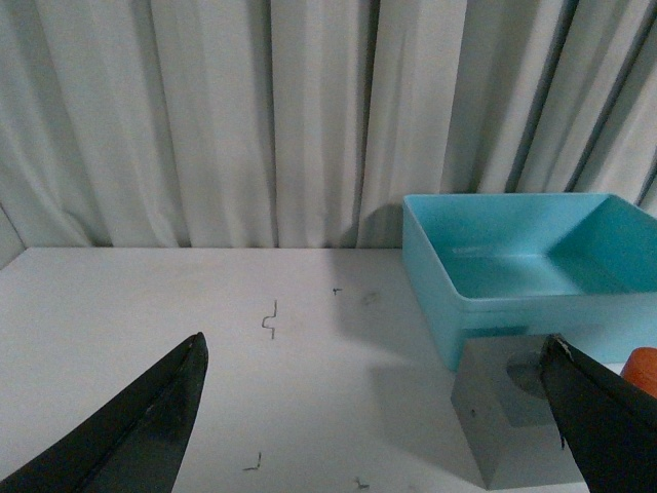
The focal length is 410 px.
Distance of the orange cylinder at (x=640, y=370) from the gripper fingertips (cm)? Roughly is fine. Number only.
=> 34
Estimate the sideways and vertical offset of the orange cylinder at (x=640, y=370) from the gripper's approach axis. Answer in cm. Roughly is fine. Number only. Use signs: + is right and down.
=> [24, 18]
